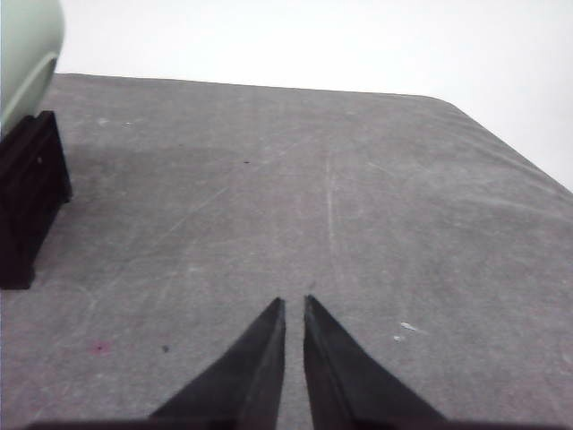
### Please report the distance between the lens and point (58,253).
roughly 29.7 cm

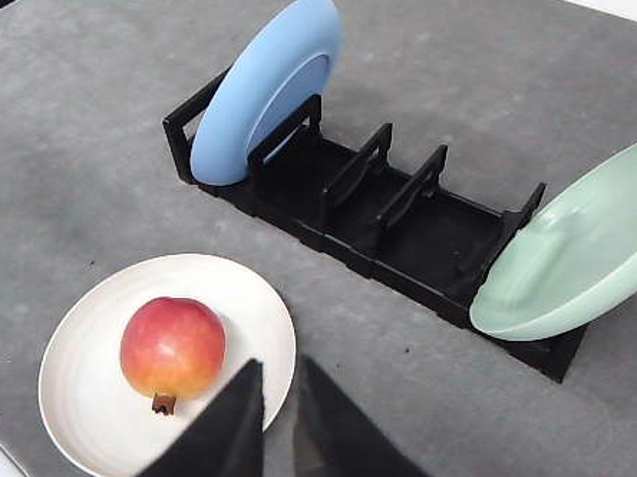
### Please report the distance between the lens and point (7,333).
roughly 55.1 cm

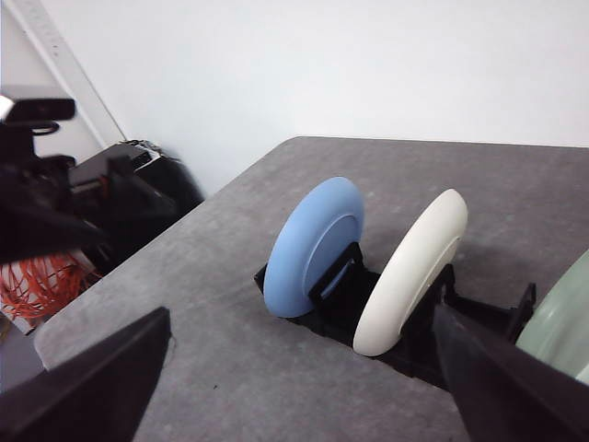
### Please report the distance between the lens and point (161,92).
roughly 149.2 cm

